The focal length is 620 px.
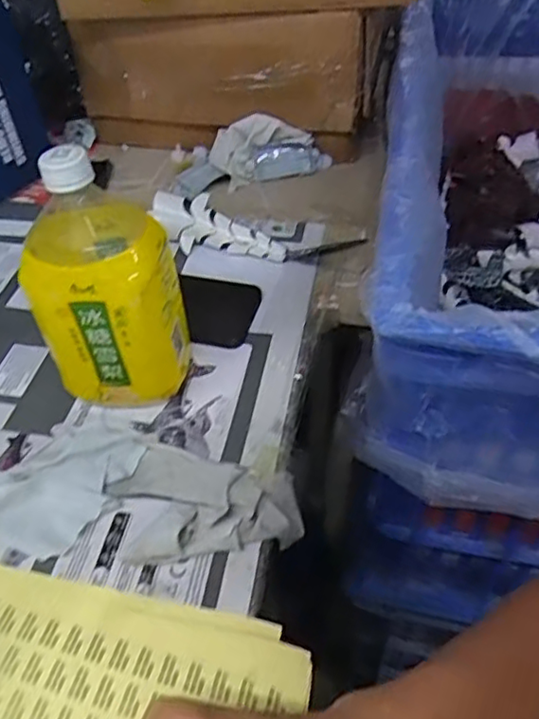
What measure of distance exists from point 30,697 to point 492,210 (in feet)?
3.266

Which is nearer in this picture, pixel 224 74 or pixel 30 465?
pixel 30 465

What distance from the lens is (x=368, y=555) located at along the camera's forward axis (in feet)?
2.310

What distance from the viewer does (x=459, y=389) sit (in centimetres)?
43.7

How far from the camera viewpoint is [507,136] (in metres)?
1.088

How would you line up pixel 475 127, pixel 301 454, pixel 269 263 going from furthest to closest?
pixel 475 127 > pixel 301 454 > pixel 269 263

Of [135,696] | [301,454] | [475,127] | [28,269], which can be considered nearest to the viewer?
[135,696]

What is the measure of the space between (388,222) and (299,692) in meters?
0.328

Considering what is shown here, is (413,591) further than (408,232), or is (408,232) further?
(413,591)

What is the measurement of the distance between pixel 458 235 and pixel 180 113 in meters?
0.581

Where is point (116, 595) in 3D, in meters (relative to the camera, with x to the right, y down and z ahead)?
(-0.095, 0.144, 0.388)

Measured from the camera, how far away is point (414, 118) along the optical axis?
0.577 metres

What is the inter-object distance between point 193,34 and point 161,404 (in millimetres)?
423

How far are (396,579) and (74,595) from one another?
42.4 cm

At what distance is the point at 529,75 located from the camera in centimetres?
100.6

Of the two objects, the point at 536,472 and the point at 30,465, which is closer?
the point at 30,465

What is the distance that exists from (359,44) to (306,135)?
11.1 centimetres

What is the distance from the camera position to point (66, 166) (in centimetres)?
36.5

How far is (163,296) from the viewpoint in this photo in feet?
1.431

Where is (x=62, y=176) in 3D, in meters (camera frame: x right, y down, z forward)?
(-0.127, -0.112, 0.368)

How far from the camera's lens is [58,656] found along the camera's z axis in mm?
362

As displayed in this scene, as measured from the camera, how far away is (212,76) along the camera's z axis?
27.13 inches

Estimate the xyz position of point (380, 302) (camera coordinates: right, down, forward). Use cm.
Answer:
(7.4, -3.8, 41.9)
